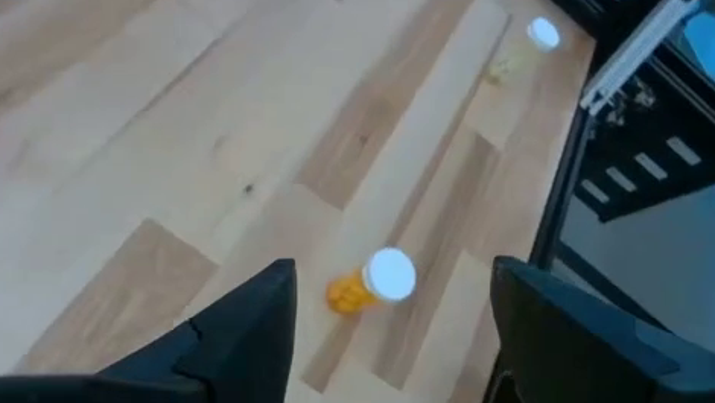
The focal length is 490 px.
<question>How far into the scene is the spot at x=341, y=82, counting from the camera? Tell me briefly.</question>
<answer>The spot at x=341, y=82 is at a depth of 0.356 m.</answer>
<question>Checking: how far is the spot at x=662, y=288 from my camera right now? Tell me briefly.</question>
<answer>Along the camera's viewing axis, the spot at x=662, y=288 is 1.680 m out.</answer>
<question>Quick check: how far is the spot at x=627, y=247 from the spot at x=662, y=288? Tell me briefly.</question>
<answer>Going straight from the spot at x=627, y=247 to the spot at x=662, y=288 covers 0.184 m.</answer>
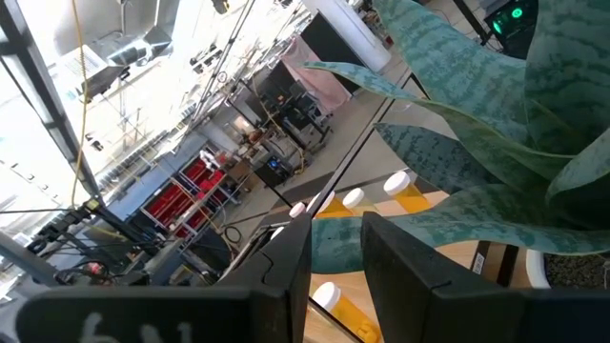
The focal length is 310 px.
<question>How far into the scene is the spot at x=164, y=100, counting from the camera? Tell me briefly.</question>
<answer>The spot at x=164, y=100 is at a depth of 4.485 m.</answer>
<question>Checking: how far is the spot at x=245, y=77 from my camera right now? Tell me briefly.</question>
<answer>Along the camera's viewing axis, the spot at x=245, y=77 is 4.779 m out.</answer>
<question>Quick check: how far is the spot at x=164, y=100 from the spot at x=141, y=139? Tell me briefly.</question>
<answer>Going straight from the spot at x=164, y=100 to the spot at x=141, y=139 covers 0.652 m.</answer>
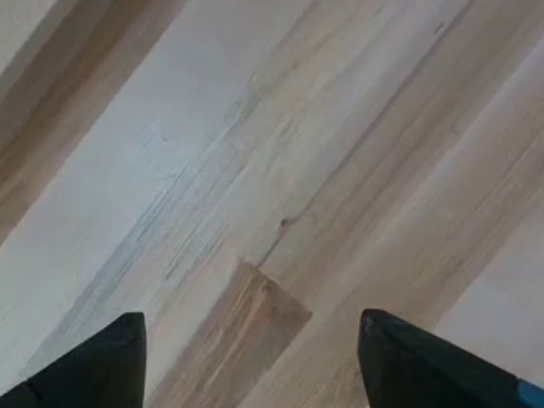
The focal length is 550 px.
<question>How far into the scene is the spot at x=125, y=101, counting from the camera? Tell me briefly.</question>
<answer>The spot at x=125, y=101 is at a depth of 0.244 m.</answer>
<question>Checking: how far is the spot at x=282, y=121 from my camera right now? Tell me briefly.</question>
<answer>Along the camera's viewing axis, the spot at x=282, y=121 is 0.247 m out.</answer>
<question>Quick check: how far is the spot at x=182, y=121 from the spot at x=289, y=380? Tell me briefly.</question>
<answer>Going straight from the spot at x=182, y=121 to the spot at x=289, y=380 covers 0.125 m.</answer>
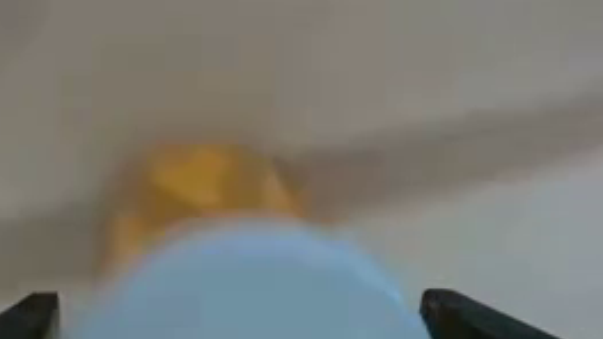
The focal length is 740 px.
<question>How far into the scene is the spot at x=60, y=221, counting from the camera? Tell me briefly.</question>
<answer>The spot at x=60, y=221 is at a depth of 0.138 m.</answer>
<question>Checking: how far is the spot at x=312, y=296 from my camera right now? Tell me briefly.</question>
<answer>Along the camera's viewing axis, the spot at x=312, y=296 is 0.080 m out.</answer>
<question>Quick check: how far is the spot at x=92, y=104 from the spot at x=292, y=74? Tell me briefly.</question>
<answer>Going straight from the spot at x=92, y=104 to the spot at x=292, y=74 covers 0.038 m.</answer>
